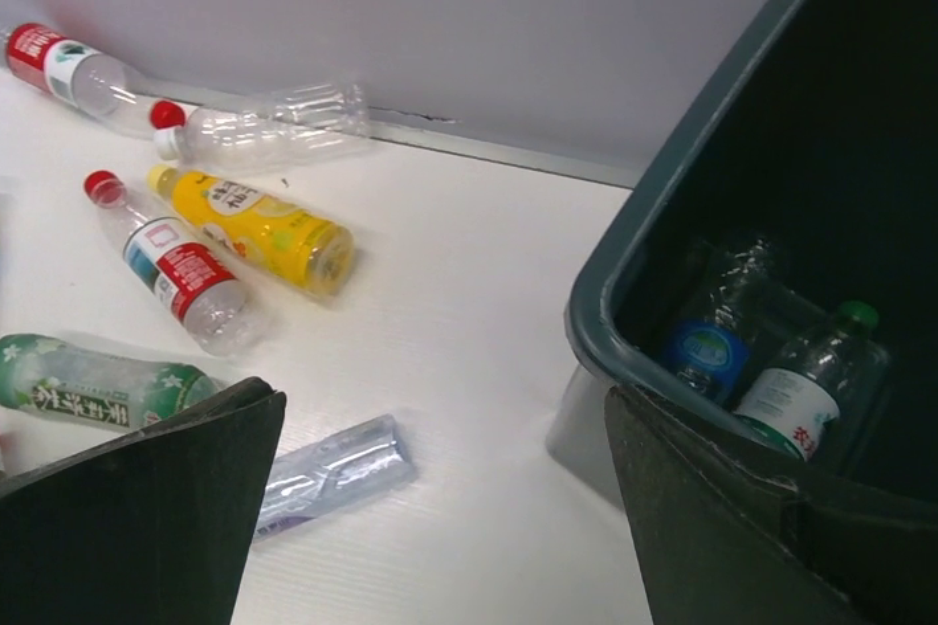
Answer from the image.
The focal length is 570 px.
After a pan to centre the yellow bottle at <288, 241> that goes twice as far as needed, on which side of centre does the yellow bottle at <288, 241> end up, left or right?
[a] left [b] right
b

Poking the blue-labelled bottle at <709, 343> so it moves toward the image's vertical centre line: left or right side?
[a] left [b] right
b

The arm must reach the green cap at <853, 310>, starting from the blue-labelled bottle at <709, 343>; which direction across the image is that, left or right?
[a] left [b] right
b

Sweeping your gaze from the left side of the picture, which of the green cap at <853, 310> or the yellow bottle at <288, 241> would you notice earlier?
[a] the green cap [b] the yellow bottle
b

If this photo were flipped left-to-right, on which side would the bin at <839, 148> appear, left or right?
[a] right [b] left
b

